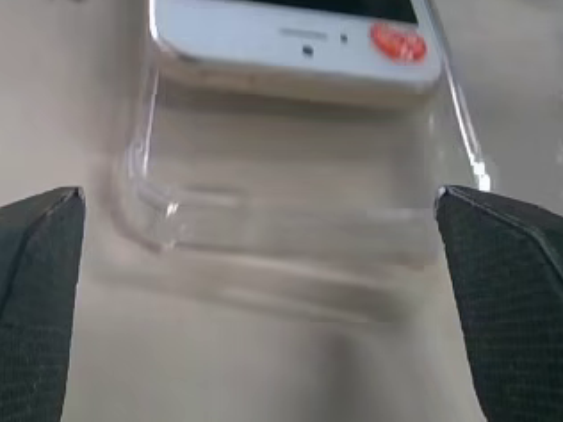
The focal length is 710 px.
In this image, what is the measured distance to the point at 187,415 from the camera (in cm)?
9.6

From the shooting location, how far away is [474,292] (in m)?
0.097

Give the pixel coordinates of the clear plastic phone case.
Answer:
(294, 196)

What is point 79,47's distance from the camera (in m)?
0.126

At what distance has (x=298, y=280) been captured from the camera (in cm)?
11.5

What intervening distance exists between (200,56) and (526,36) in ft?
0.293

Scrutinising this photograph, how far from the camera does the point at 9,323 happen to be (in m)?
0.066

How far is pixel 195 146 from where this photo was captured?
0.123m

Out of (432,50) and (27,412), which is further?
(432,50)

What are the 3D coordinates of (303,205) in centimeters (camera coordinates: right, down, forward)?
(0.4, -0.1, 12.3)

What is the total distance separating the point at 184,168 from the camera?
12.0 centimetres

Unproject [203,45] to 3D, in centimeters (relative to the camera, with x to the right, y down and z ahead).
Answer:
(-1.3, -2.7, 11.3)

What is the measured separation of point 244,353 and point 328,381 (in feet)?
0.043

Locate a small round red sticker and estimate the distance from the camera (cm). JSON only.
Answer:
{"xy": [396, 43], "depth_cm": 12.8}

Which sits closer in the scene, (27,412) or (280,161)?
(27,412)

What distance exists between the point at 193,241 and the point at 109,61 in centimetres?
4.0

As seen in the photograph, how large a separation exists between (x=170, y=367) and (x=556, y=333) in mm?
51

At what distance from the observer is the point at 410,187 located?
13.4 centimetres
